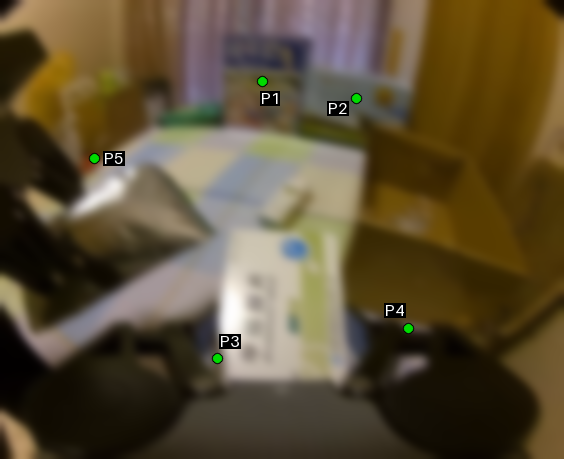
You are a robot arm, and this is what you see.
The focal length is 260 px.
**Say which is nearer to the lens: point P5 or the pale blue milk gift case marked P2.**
The pale blue milk gift case marked P2.

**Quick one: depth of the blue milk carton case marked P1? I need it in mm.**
Approximately 587 millimeters.

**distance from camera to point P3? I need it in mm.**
Approximately 114 millimeters.

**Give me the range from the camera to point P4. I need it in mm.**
Approximately 289 millimeters.

